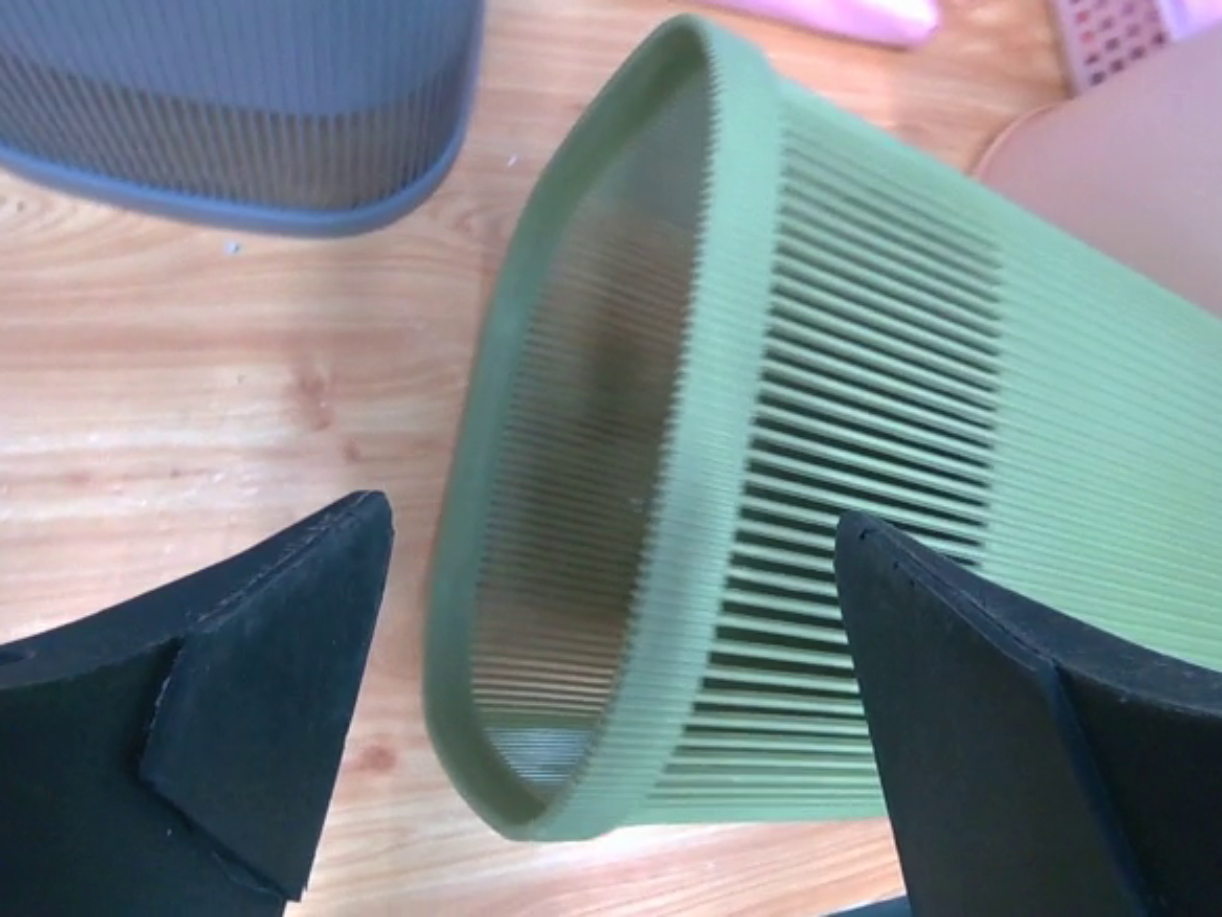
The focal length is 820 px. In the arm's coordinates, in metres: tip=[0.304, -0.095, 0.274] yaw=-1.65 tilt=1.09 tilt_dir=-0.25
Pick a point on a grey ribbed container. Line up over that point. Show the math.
Grey ribbed container: at (254, 70)
Going straight down, the gripper lands at: (448, 556)
Offset right in the picture ≈ -0.090 m
Offset up in the picture ≈ 0.155 m
Picture right, in the arm's axes = (cos(yaw), sin(yaw)) = (cos(-1.65), sin(-1.65)) = (-0.079, -0.997)
Picture up, in the arm's axes = (-sin(yaw), cos(yaw)) = (0.997, -0.079)
Move = offset right × picture right + offset up × picture up = -0.090 × (-0.079, -0.997) + 0.155 × (0.997, -0.079) = (0.162, 0.077) m
Target = tip + move = (0.304, -0.095) + (0.162, 0.077) = (0.466, -0.018) m
Length of the move = √(0.162² + 0.077²) = 0.179 m
Lined up before moving (within 0.02 m)? 0.179 ≥ 0.02, so no
